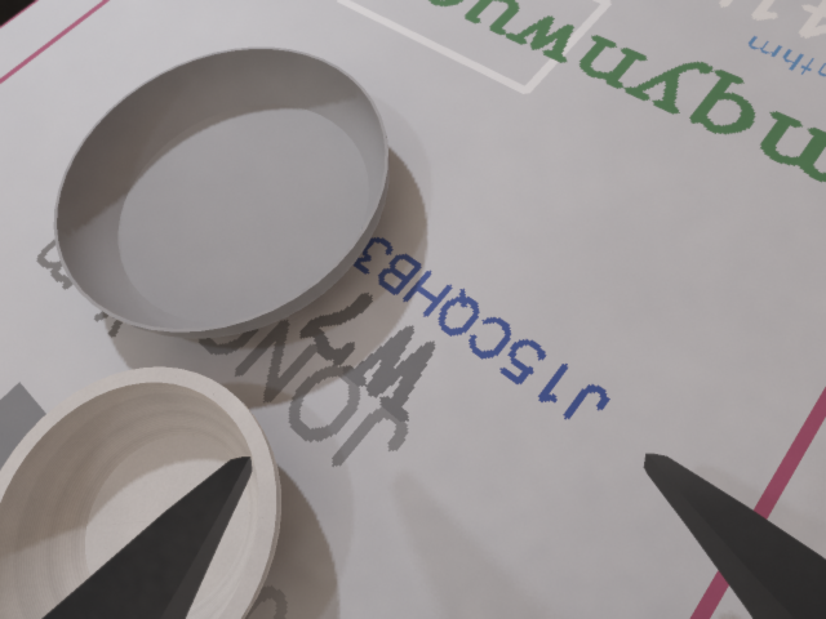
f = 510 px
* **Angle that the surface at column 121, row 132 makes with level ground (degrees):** 72
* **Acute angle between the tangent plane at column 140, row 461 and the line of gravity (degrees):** 90
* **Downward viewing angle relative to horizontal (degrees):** 66
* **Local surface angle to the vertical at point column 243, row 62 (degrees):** 9
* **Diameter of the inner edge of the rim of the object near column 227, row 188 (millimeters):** 117
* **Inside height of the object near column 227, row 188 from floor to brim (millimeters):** 19
